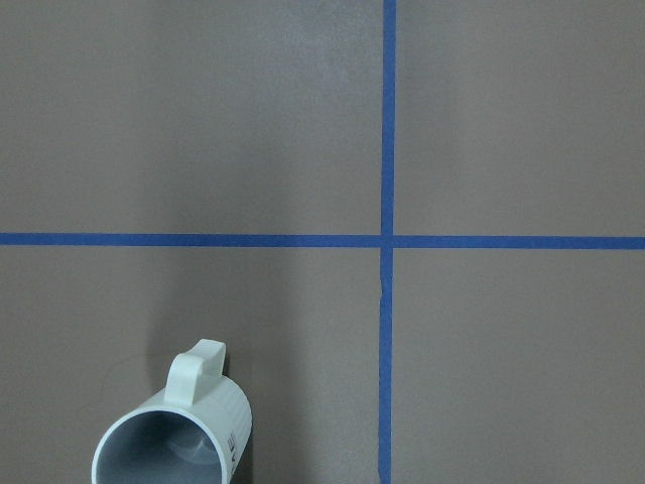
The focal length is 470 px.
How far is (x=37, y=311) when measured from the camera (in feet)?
1.250

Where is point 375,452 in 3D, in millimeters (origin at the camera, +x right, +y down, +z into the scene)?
(41, 168, 369)

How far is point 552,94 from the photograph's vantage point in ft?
1.204

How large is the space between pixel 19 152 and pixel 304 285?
26.0 centimetres

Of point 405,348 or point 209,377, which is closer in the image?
point 209,377

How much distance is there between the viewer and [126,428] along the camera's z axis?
0.981 ft

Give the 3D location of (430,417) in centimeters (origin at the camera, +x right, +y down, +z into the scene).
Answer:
(8.5, 14.0, 36.8)

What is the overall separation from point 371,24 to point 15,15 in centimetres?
29.5

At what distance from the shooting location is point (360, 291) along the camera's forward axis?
37.2cm

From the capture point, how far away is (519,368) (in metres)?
0.366

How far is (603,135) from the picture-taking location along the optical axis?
1.198 ft

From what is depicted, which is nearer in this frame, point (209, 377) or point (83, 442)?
point (209, 377)

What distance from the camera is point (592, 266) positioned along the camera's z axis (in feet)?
1.197

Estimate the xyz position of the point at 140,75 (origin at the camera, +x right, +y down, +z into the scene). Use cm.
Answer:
(-15.0, -13.5, 38.1)

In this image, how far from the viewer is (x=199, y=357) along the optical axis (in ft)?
0.998

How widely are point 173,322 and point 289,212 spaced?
129 millimetres

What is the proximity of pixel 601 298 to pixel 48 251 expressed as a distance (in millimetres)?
444

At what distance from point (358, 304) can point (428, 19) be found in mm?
234

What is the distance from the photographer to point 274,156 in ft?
1.232

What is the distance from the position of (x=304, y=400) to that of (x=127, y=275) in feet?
0.576
